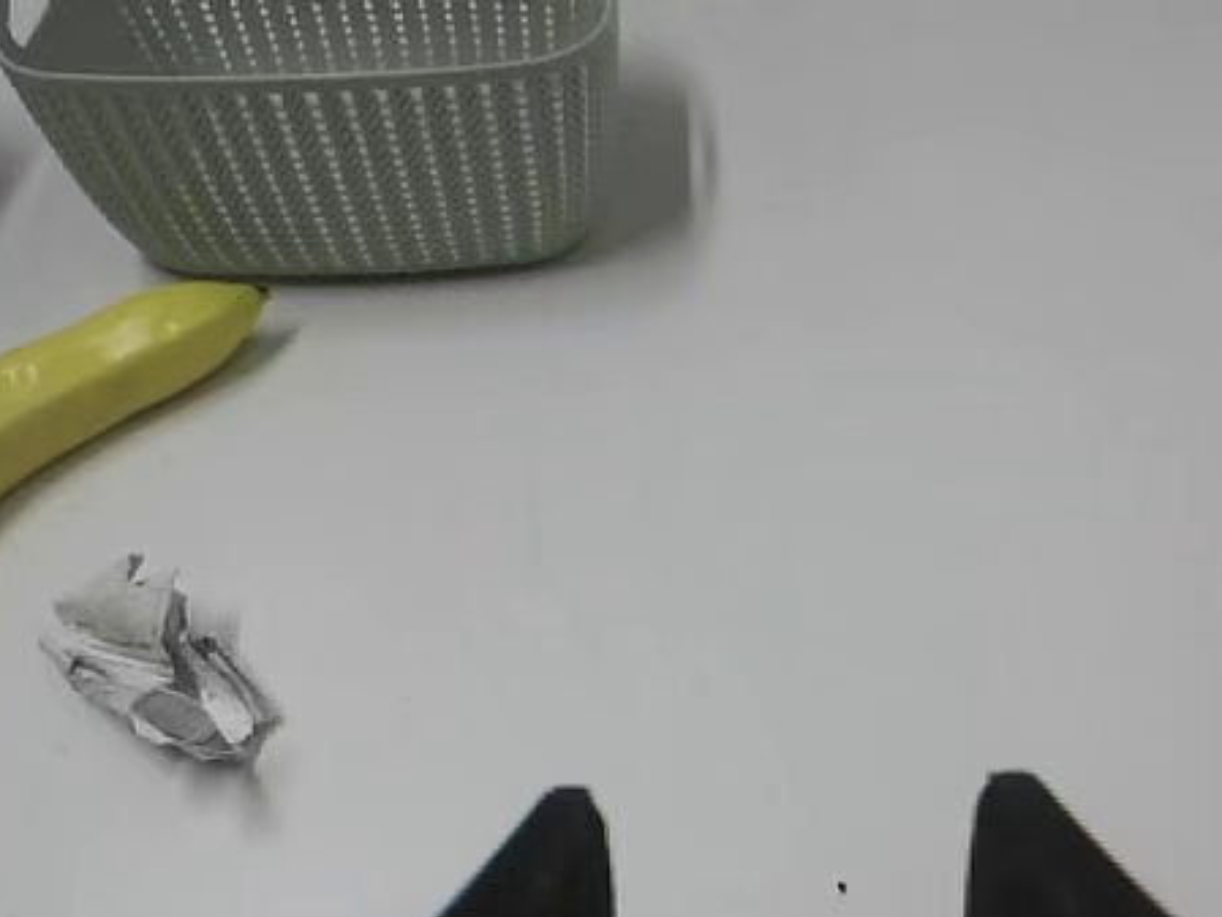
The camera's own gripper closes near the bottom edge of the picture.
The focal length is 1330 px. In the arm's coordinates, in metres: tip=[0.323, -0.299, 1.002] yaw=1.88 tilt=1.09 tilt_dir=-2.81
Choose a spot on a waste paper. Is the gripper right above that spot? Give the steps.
Waste paper: at (159, 662)
Where the gripper would land: below the image
Offset right in the image ≈ -0.192 m
Offset up in the image ≈ 0.181 m
Image right, in the arm's axes = (cos(yaw), sin(yaw)) = (cos(1.88), sin(1.88)) = (-0.304, 0.953)
Image up, in the arm's axes = (-sin(yaw), cos(yaw)) = (-0.953, -0.304)
Move = offset right * image right + offset up * image up = -0.192 * (-0.304, 0.953) + 0.181 * (-0.953, -0.304) = (-0.114, -0.238) m
Goal = tip + move = (0.323, -0.299) + (-0.114, -0.238) = (0.209, -0.537) m
Length of the move = sqrt((-0.114)^2 + (-0.238)^2) = 0.264 m
Lined up (within 0.02 m)? 0.264 >= 0.02, so no
